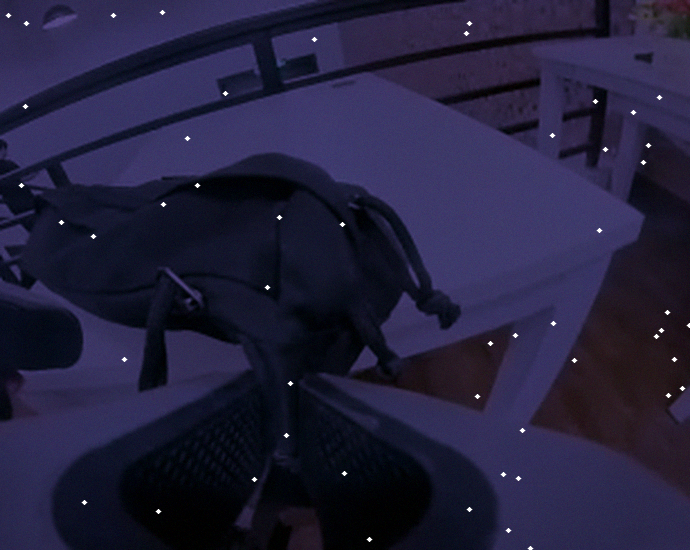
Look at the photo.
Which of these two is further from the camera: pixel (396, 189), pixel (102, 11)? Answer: Pixel (102, 11)
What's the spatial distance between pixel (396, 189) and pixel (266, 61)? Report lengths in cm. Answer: 81.8 cm
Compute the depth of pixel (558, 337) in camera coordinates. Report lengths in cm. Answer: 34.3 cm
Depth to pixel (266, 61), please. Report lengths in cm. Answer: 87.4 cm
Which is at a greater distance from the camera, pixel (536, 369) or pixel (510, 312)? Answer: Pixel (536, 369)
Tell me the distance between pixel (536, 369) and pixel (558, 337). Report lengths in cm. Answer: 5.2 cm
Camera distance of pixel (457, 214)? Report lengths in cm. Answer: 30.0 cm
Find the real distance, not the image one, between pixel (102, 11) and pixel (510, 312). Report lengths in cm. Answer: 686.0 cm
